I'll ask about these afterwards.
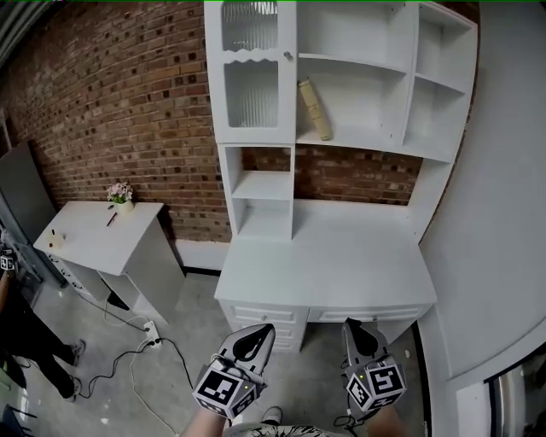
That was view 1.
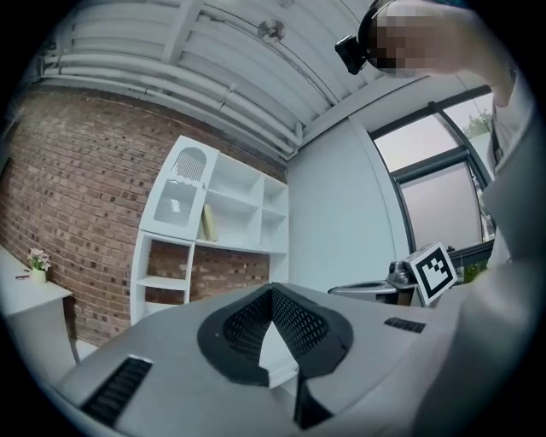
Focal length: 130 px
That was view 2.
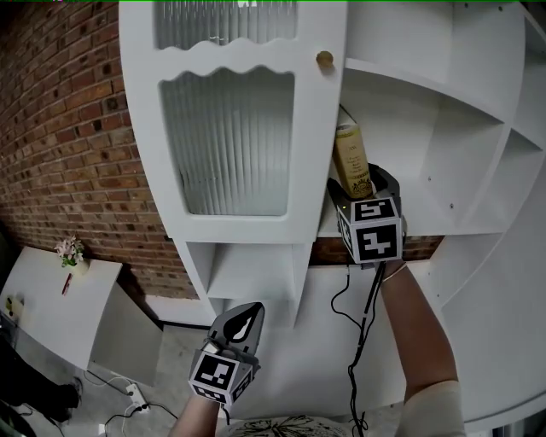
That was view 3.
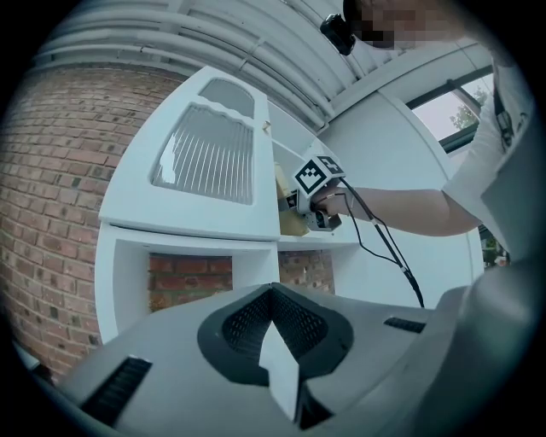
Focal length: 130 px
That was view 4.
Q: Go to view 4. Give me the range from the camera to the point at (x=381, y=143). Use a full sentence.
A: The camera depth at the point at (x=381, y=143) is 0.88 meters.
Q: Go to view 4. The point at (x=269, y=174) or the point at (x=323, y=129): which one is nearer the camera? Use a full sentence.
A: Checking the point at (x=269, y=174) against the point at (x=323, y=129), the one with less depth is the point at (x=269, y=174).
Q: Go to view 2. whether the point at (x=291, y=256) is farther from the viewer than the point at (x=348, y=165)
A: Yes.
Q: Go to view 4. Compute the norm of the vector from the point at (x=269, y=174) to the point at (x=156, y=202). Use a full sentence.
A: The direct distance between the point at (x=269, y=174) and the point at (x=156, y=202) works out to 0.23 meters.
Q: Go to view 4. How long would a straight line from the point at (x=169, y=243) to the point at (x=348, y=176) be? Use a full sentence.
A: The real-world distance between the point at (x=169, y=243) and the point at (x=348, y=176) is approximately 1.39 meters.
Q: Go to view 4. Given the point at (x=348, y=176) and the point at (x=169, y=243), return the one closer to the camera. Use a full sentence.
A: The point at (x=348, y=176) and the point at (x=169, y=243) differ in depth, and the closer of them is the point at (x=169, y=243).
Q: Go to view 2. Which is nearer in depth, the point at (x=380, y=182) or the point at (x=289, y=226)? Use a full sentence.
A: Between the point at (x=380, y=182) and the point at (x=289, y=226), the one that comes first in depth is the point at (x=380, y=182).
